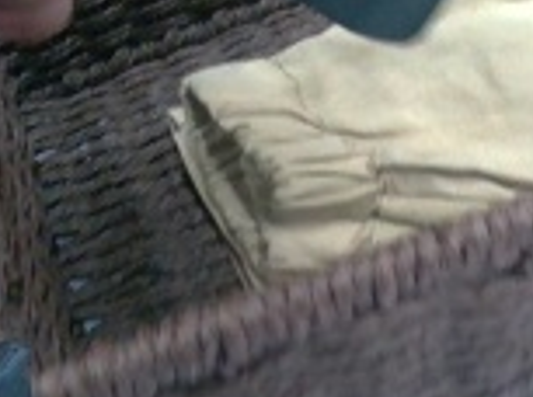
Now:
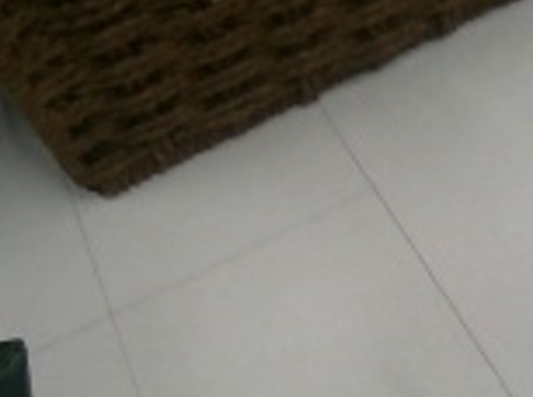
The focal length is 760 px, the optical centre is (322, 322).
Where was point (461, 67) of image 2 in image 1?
out of view
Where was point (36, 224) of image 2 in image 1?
out of view
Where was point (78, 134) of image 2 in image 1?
out of view
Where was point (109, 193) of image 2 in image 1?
out of view
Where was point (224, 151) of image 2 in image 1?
out of view
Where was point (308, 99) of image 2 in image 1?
out of view
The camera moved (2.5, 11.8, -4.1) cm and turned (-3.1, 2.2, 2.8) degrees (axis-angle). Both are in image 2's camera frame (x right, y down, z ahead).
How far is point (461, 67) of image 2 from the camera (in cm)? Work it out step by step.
Match in image 1: out of view, so can't triangulate
Depth by eye ~ 26.2 cm
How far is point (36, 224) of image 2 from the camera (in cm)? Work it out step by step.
Match in image 1: out of view, so can't triangulate
Depth by eye ~ 26.5 cm
